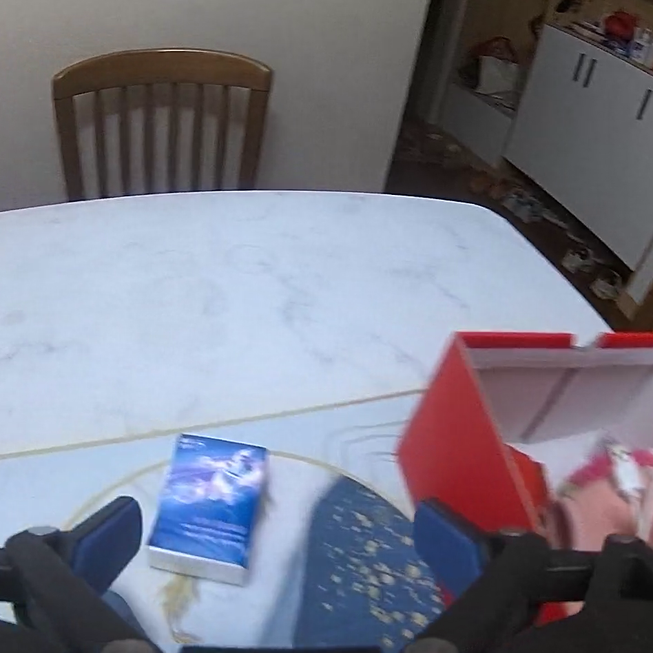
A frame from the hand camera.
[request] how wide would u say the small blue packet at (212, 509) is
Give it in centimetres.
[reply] 5.2 cm
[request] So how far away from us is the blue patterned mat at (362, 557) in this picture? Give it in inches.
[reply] 10.8 in
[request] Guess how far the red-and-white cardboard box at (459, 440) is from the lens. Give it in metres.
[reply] 0.239 m
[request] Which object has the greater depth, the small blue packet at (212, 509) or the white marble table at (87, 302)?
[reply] the white marble table
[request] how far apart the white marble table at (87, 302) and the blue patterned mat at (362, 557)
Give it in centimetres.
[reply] 27.6 cm
